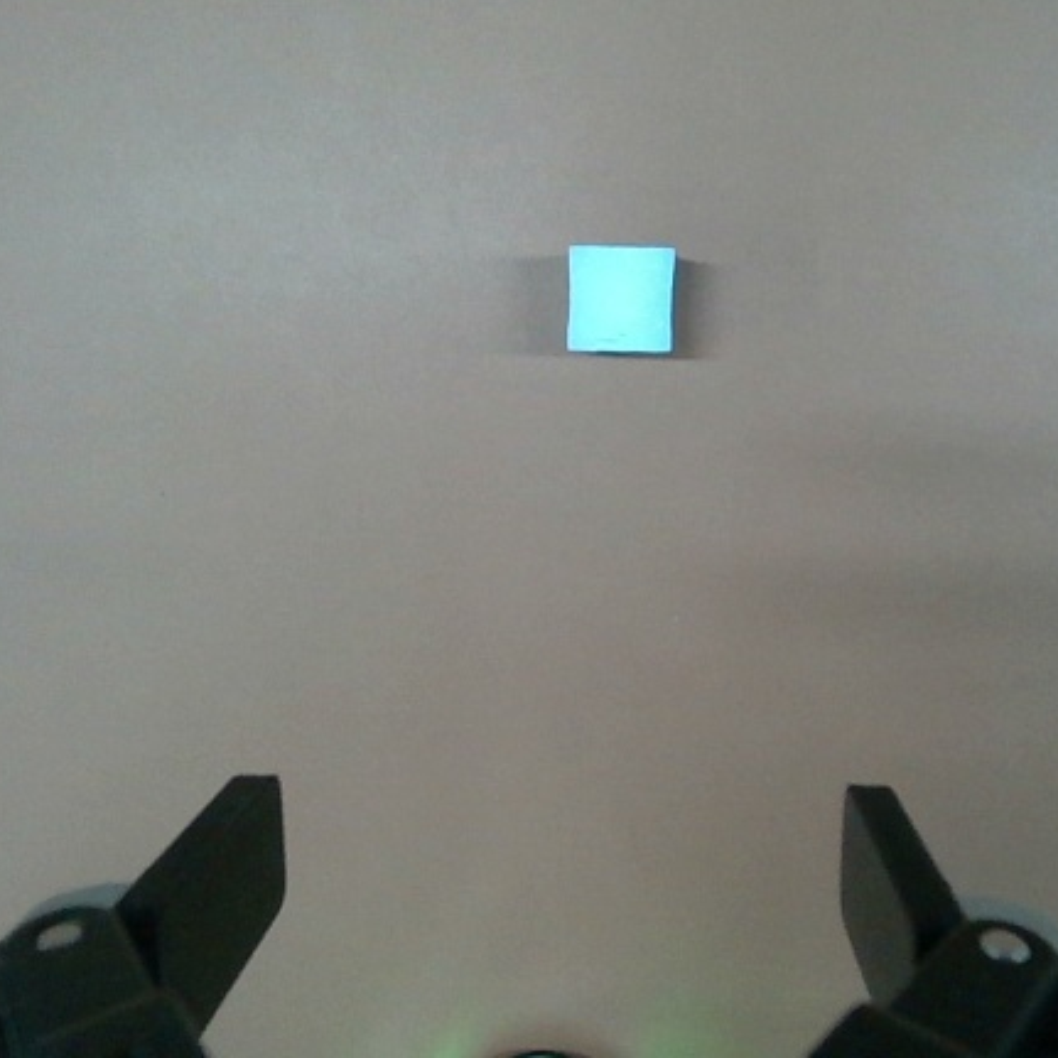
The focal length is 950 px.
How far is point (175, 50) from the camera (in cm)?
58.4
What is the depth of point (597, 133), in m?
0.586
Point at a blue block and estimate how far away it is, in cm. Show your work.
Location: (619, 285)
Edges: (621, 246), (621, 352)
Size in pixels = 352 − 246 = 106 px
Actual size ≈ 5.9 cm
Depth = focal length × actual size ÷ size in pixels = 950 × 5.9 ÷ 106 = 52.9 cm
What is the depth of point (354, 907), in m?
0.669
